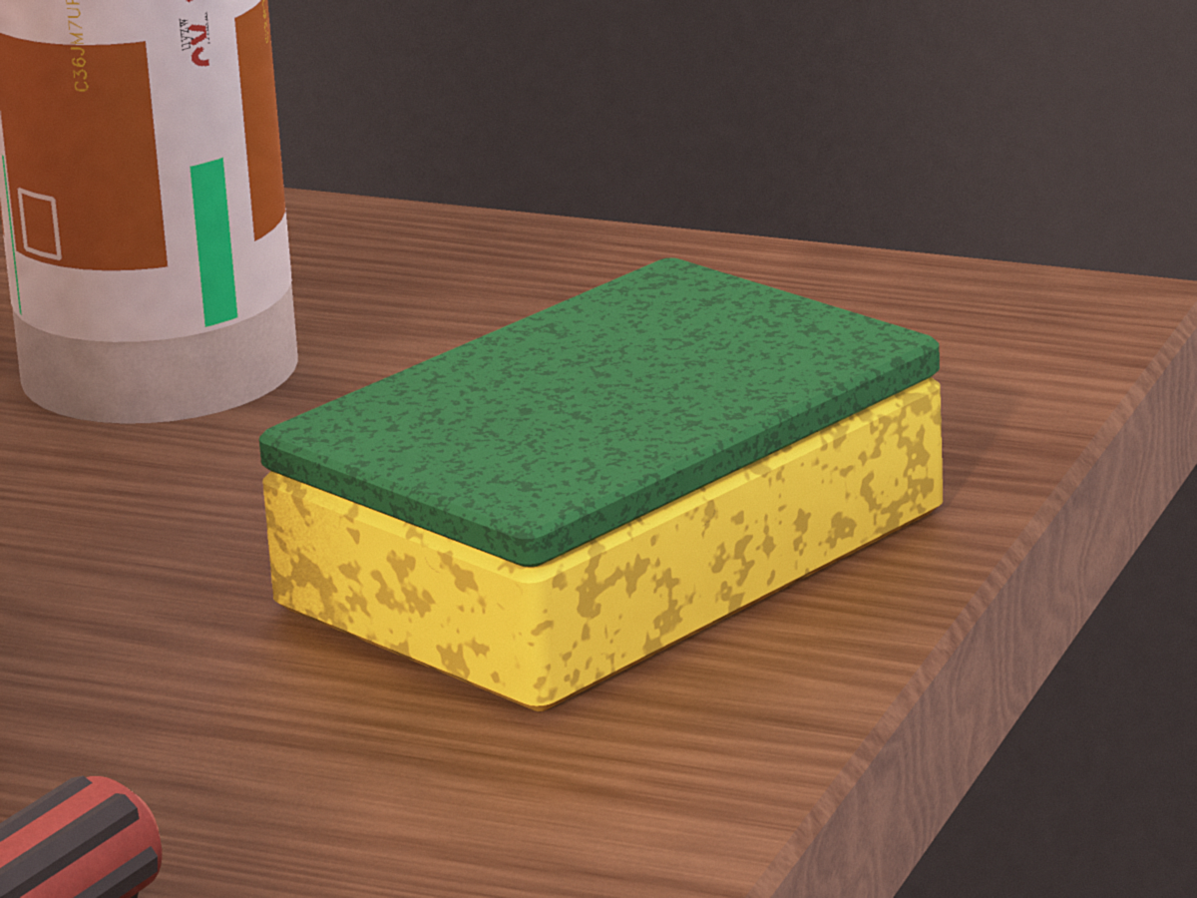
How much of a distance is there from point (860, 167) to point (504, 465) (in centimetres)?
44.8

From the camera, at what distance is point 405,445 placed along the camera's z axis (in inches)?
26.39

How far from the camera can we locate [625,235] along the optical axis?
0.827 metres

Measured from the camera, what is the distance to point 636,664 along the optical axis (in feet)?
2.186

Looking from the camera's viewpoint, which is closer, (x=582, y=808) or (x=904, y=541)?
(x=582, y=808)

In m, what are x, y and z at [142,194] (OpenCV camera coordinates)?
(-0.076, -0.042, 0.742)

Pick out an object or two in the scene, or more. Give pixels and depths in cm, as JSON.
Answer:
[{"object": "sponge", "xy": [601, 478], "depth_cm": 65.6}]

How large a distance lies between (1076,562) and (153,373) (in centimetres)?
15.9

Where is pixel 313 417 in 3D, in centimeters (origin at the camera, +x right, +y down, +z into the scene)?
(-4.3, -0.5, 68.2)

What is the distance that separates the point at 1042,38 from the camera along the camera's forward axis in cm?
106.4

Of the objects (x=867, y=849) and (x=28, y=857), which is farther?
(x=867, y=849)

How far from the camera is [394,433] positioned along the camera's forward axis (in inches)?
26.56

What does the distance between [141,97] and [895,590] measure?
15.3 centimetres

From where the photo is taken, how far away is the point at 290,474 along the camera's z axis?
2.211 ft

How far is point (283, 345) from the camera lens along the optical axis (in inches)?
30.32

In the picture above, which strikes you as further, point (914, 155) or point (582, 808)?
point (914, 155)

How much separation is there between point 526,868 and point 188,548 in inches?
4.81

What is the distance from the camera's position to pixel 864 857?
0.640 meters
